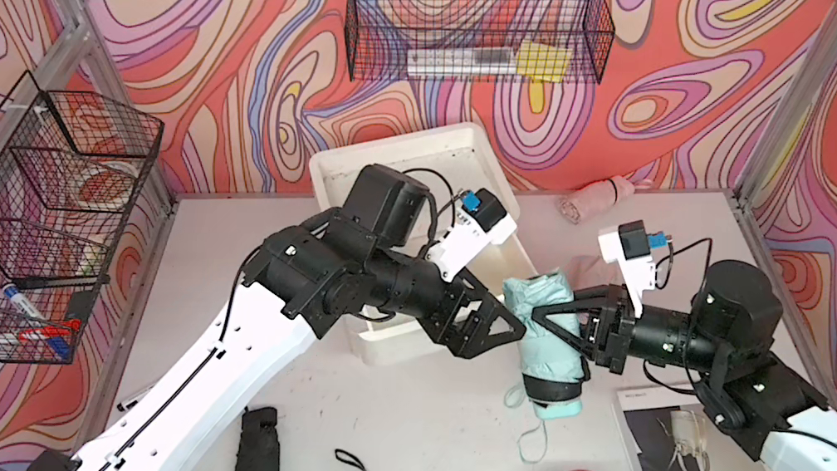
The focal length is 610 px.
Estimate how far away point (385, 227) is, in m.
0.531
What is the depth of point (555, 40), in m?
1.025
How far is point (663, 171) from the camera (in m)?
1.245
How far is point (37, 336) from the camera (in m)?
0.667
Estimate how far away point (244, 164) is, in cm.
121.0
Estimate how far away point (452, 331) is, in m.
0.578
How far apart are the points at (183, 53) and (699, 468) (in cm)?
102.6
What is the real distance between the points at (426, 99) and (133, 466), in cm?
83.9
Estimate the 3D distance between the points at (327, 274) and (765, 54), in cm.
93.6
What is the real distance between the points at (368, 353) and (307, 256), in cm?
32.4
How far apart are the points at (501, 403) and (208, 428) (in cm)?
58.7
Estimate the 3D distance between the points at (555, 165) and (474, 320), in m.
0.731
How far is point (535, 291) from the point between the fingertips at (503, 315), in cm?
4.6
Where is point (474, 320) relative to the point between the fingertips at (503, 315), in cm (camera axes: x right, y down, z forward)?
-3.8, -0.5, -9.0
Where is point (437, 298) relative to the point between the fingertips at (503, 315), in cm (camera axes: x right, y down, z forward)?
-7.3, -2.4, -7.5
